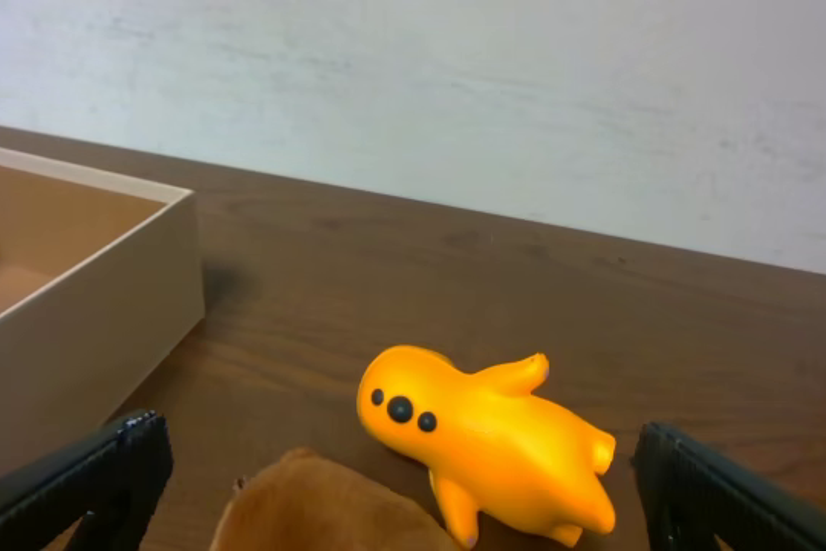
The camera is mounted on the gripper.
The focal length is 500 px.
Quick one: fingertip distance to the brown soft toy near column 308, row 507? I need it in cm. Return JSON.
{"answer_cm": 12.1}
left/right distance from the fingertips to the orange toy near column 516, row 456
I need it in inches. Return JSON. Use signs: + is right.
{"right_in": 2.2}
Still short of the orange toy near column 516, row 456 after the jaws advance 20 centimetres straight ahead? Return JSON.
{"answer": false}
